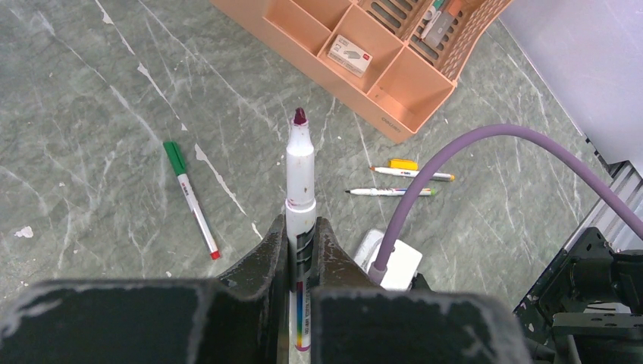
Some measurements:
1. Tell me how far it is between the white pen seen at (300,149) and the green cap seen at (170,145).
The distance from the white pen seen at (300,149) to the green cap seen at (170,145) is 0.317 m.
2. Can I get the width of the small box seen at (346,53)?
Width-wise, the small box seen at (346,53) comes in at 0.034 m.
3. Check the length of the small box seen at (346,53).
Judging from the image, the small box seen at (346,53) is about 0.053 m long.
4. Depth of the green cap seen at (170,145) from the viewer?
The range from the camera to the green cap seen at (170,145) is 0.361 m.
